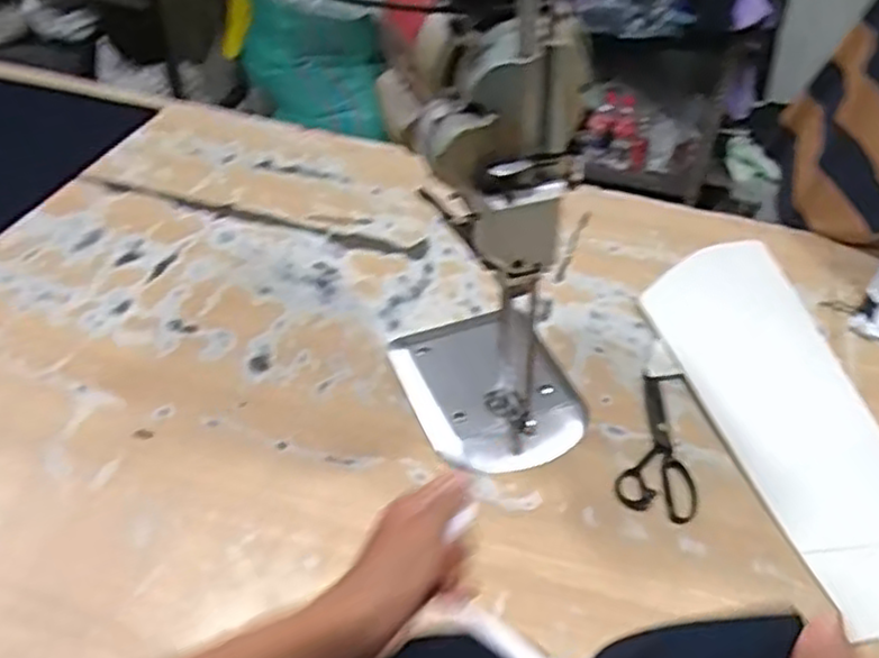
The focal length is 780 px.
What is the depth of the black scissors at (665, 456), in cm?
93.8
